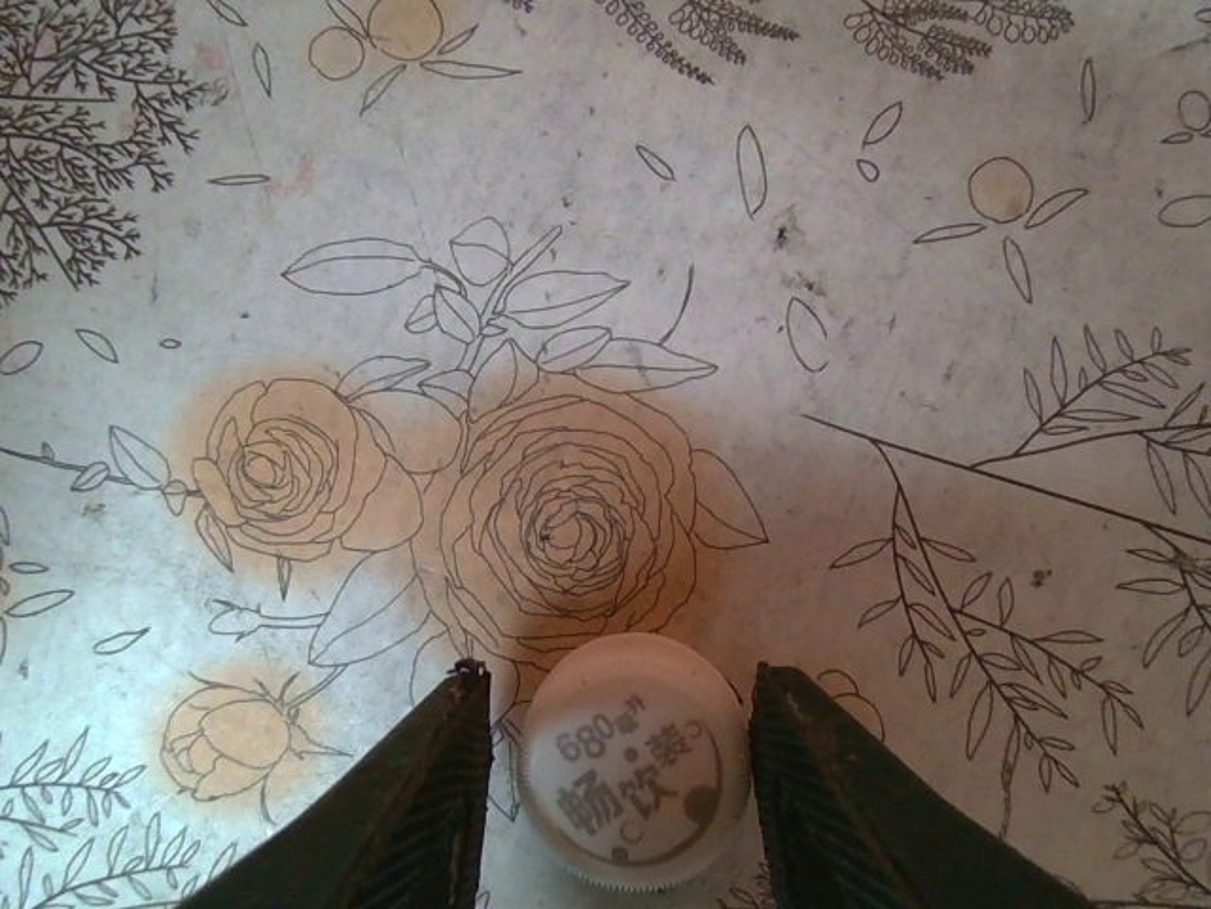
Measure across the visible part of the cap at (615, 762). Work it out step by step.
Actual size ≈ 2.9 cm
Endpoints: (519, 762), (748, 762)
Size in pixels = 748 − 519 = 229 px
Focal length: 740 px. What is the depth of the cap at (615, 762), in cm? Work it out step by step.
Distance = focal length × actual size / size in pixels = 740 × 2.9 / 229 = 9.4 cm
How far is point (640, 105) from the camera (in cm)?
10.5
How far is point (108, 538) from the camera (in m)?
0.107
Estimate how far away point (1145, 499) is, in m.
0.099
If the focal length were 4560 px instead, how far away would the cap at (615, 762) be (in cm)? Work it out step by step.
Distance = focal length × actual size / size in pixels = 4560 × 2.9 / 229 = 57.7 cm
